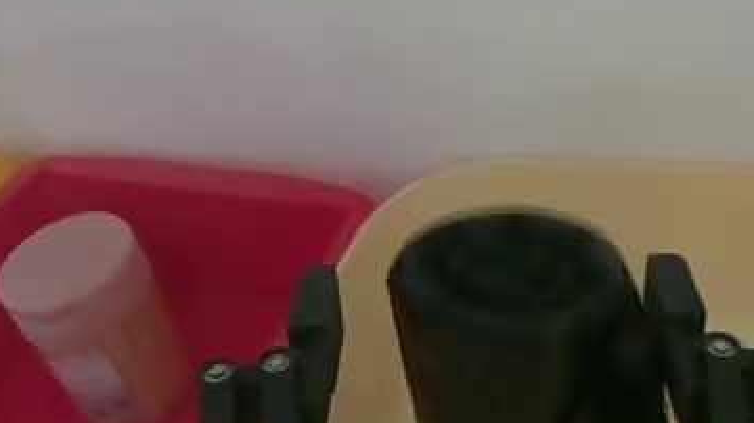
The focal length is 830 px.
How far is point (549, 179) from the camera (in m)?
0.320
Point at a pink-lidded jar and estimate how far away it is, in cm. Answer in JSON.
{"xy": [76, 287], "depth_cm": 29.0}
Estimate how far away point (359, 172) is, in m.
0.362
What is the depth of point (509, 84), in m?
0.317
